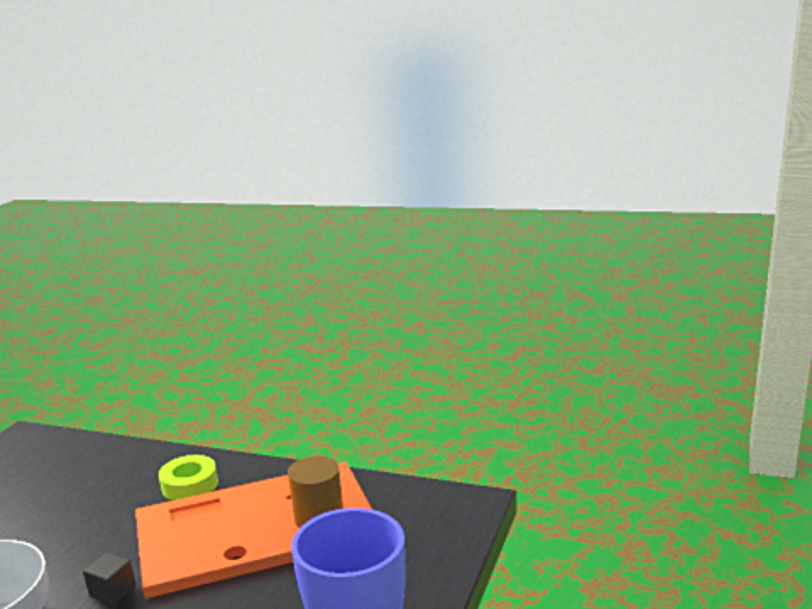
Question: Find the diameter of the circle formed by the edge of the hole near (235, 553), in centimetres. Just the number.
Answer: 2.1

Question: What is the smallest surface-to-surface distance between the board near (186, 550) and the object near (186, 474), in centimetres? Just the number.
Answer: 1.2

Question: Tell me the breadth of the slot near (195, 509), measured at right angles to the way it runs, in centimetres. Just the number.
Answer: 2.1

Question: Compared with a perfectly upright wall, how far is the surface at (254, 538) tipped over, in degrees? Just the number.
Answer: 90

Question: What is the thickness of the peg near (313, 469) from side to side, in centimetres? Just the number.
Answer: 4.7

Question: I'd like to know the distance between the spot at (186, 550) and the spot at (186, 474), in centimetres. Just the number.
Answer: 14.7

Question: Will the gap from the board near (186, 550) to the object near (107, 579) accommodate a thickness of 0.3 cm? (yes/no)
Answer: Yes.

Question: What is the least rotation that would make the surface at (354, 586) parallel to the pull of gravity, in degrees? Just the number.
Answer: 1

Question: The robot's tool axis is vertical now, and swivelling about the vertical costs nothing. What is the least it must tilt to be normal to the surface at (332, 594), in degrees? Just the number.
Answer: 88

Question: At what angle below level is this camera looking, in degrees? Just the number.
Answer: 21

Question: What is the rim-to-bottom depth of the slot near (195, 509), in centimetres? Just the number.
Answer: 0.4

